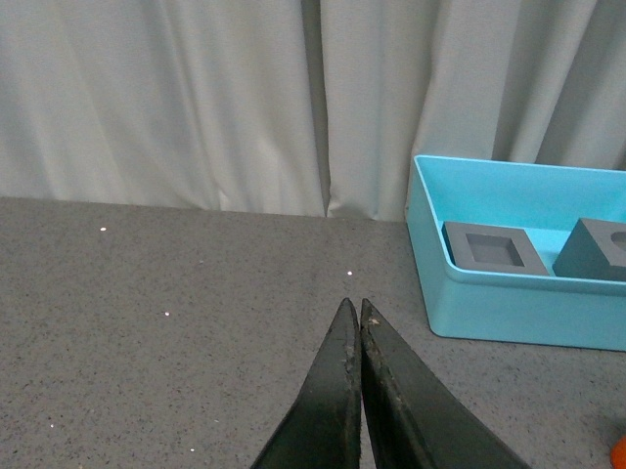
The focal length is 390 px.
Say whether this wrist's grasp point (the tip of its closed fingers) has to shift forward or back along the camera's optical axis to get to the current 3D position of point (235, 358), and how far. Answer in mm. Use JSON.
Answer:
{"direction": "forward", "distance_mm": 283}

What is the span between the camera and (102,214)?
579 millimetres

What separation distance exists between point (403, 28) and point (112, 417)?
1.644 feet

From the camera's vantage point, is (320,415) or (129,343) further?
(129,343)

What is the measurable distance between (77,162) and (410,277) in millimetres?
500

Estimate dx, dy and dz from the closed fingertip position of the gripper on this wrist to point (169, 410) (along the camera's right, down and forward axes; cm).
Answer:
(-13.4, 13.0, 23.6)

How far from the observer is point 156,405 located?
341 mm

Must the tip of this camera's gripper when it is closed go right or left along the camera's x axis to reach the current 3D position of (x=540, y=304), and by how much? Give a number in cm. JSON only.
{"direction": "right", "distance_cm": 20.7}

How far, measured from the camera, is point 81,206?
0.594m

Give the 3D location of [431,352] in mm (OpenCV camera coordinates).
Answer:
(123, 115, 401)

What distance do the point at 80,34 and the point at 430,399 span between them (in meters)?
0.559

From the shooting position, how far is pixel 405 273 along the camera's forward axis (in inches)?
19.68

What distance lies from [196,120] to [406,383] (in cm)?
52.8

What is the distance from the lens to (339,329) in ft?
0.275

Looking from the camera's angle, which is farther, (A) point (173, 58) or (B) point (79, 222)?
(B) point (79, 222)

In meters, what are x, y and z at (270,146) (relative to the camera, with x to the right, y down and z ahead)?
(-0.058, -0.131, 0.542)

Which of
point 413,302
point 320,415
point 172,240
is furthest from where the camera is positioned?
point 172,240

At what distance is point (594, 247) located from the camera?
42.8cm

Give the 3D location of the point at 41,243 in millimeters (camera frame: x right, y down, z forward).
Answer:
(-362, 4, 517)

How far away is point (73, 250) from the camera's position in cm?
50.7

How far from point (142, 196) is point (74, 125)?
0.424ft

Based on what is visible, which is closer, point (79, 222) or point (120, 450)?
point (120, 450)

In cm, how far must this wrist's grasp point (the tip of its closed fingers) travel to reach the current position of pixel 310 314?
34.0

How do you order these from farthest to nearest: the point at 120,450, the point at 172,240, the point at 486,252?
the point at 172,240
the point at 486,252
the point at 120,450

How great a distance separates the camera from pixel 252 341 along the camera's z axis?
1.320ft

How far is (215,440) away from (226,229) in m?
0.307

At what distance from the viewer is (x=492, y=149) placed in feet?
1.736
